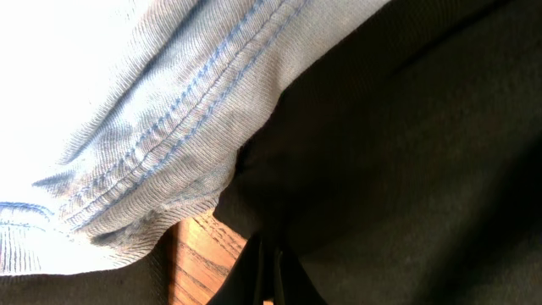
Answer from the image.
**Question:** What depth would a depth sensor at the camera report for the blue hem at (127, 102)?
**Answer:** 7.3 cm

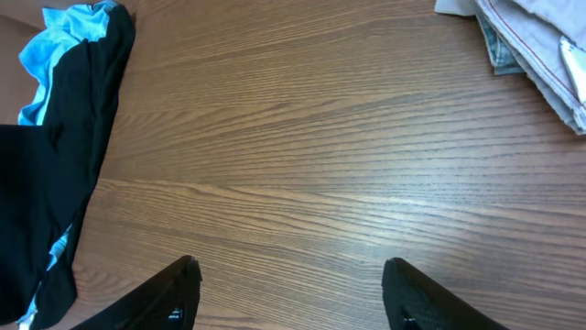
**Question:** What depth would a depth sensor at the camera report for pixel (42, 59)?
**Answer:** 71.2 cm

